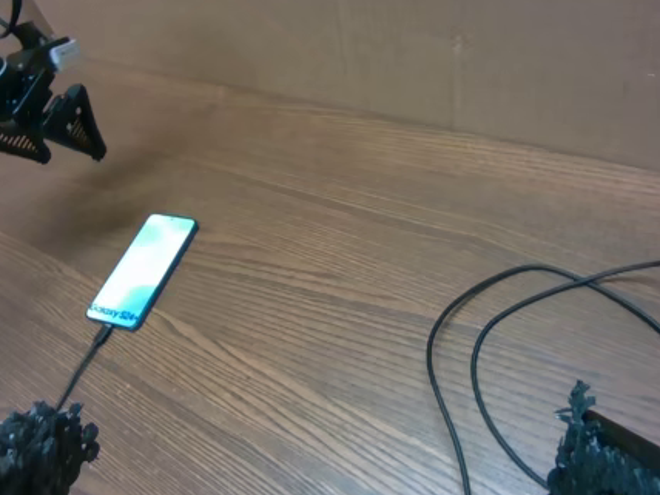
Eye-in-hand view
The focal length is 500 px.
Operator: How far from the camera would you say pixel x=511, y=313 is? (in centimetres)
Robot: 48.0cm
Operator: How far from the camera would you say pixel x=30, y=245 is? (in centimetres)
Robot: 66.9cm
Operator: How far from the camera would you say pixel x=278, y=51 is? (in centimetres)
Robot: 70.2cm
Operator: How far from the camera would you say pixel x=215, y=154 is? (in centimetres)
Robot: 71.2cm
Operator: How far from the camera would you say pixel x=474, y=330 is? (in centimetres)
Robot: 47.5cm
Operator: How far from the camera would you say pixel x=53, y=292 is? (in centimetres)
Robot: 60.9cm
